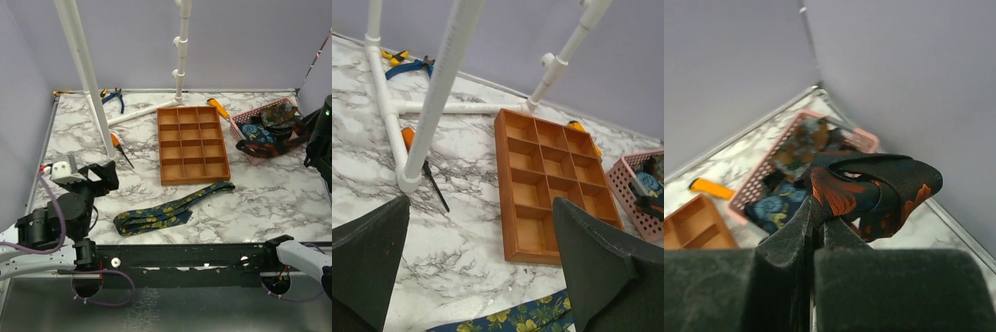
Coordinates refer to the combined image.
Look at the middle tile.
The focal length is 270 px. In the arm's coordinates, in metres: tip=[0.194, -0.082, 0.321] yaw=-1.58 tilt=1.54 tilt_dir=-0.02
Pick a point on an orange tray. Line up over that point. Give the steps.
Orange tray: pixel (503, 200)
Going straight down, the gripper lands at: (405, 311)
Gap right in the image ≈ 0.147 m
Gap up in the image ≈ 0.204 m
Image right, in the arm's axes = (cos(yaw), sin(yaw)) = (cos(-1.58), sin(-1.58)) = (-0.009, -1.000)
Image up, in the arm's axes = (-sin(yaw), cos(yaw)) = (1.000, -0.009)
Move = gap right * image right + gap up * image up = 0.147 * (-0.009, -1.000) + 0.204 * (1.000, -0.009) = (0.203, -0.149) m
New position = tip + move = (0.194, -0.082) + (0.203, -0.149) = (0.397, -0.231) m
Distance to move = sqrt(0.203^2 + (-0.149)^2) = 0.252 m
Lined up before moving (within 0.02 m)? 0.252 >= 0.02, so no
